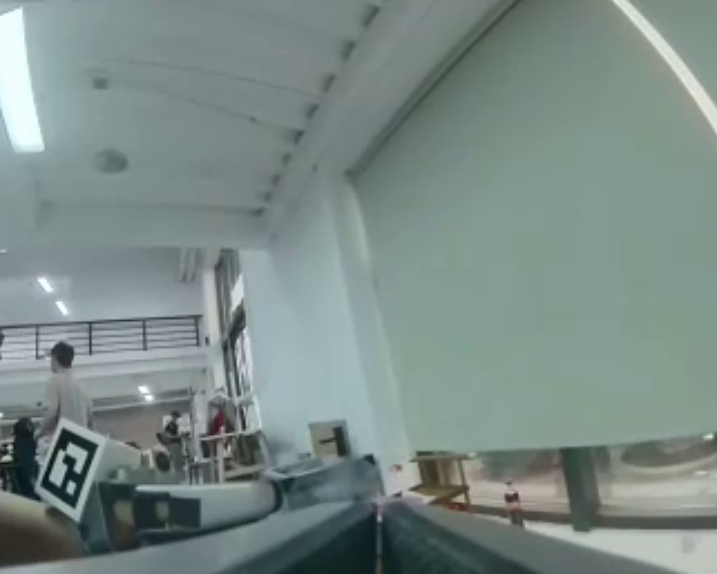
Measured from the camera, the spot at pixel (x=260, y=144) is 225 cm away.
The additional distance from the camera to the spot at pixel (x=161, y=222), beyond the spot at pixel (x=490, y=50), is 117 cm.
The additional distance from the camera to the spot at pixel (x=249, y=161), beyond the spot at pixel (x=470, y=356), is 97 cm.
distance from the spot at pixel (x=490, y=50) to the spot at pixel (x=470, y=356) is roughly 139 cm
